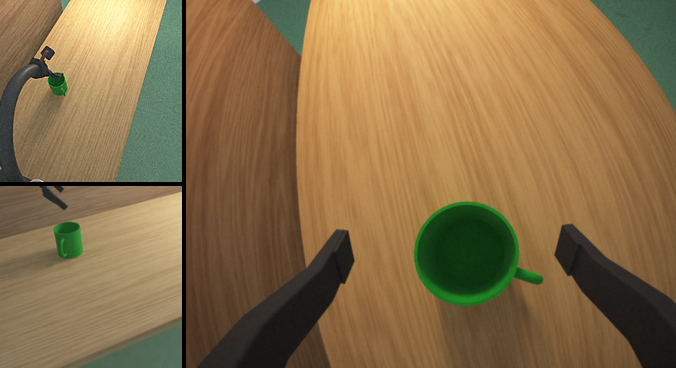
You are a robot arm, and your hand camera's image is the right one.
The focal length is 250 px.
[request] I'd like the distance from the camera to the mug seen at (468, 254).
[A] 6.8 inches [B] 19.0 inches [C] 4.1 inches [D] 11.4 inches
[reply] [D] 11.4 inches
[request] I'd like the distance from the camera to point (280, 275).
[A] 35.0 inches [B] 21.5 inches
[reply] [B] 21.5 inches
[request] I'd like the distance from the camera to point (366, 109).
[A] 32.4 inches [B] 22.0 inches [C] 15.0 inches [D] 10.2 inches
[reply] [C] 15.0 inches
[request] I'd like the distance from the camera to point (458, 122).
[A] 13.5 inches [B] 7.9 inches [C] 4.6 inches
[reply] [A] 13.5 inches
